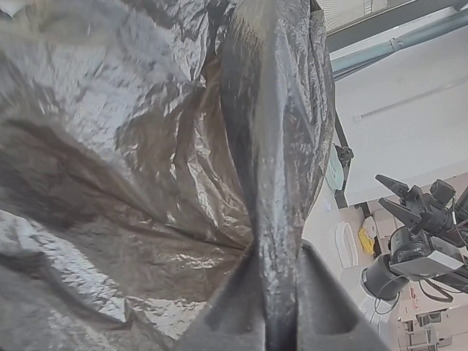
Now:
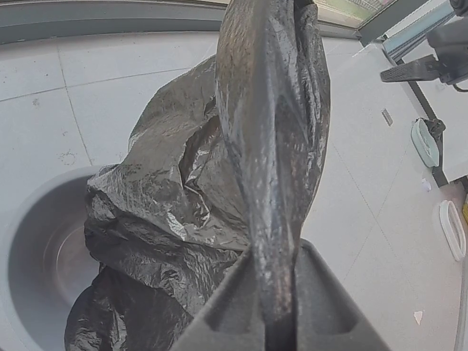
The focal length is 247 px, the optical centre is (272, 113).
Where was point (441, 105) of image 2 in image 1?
[355, 134]
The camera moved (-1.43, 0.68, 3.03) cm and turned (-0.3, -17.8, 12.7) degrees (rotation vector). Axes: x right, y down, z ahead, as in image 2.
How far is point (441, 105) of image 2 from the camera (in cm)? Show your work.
Same point in image 1: (355, 134)
Lens distortion: too large to triangulate
Depth by eye ≈ 252.5 cm
